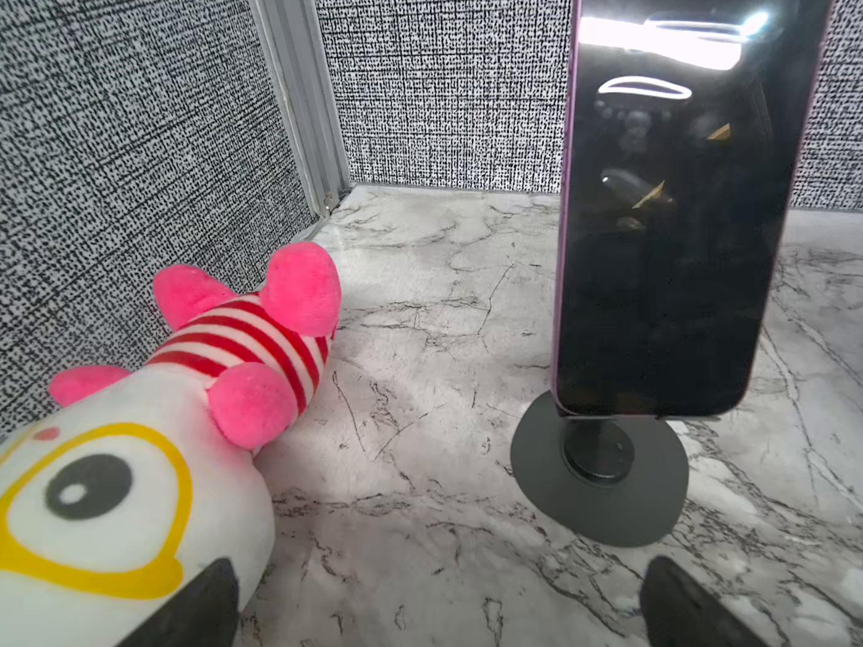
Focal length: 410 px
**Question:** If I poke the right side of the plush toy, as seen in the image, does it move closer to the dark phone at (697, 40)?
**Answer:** no

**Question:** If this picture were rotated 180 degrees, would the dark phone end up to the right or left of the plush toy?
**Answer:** left

